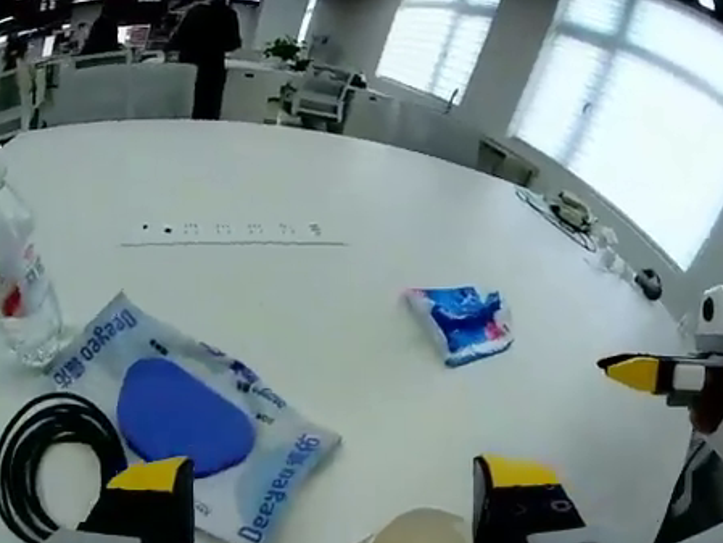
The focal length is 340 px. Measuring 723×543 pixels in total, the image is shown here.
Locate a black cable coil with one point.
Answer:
(50, 461)

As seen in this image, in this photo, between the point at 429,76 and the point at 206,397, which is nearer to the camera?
the point at 206,397

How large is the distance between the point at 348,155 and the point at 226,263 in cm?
56.7

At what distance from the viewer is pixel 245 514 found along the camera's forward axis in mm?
154

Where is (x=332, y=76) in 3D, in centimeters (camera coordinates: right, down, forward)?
(-23.5, -186.5, 285.9)

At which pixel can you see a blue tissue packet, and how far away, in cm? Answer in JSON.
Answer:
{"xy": [461, 321], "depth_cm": 37.5}

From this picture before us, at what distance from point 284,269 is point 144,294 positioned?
157 millimetres

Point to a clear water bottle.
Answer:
(12, 276)

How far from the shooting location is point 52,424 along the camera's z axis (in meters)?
0.139

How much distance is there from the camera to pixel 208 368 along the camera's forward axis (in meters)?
0.238

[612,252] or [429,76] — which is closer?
[612,252]

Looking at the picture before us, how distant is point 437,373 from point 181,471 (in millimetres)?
285

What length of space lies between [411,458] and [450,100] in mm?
3330

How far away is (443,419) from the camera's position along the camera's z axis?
282mm

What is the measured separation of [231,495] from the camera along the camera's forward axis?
164mm

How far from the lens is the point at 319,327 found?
1.066 ft

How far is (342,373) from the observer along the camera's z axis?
0.948 feet

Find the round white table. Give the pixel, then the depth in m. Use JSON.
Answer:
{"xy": [292, 171], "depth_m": 0.626}

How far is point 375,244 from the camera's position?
49.4 cm

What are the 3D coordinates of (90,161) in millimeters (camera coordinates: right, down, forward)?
(-484, -221, 455)

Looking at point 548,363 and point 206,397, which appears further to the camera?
point 548,363
